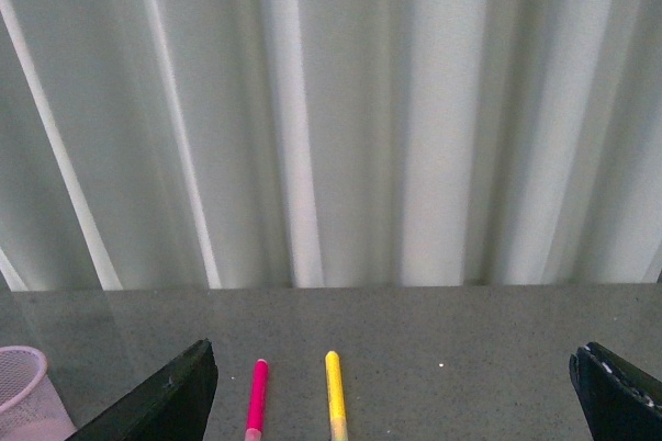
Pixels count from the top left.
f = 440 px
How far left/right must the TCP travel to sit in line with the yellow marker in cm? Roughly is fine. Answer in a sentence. The TCP must translate sideways to align with the yellow marker, by 2 cm to the left.
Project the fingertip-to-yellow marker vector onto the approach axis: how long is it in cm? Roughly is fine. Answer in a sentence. The approach depth from the fingertips to the yellow marker is about 22 cm.
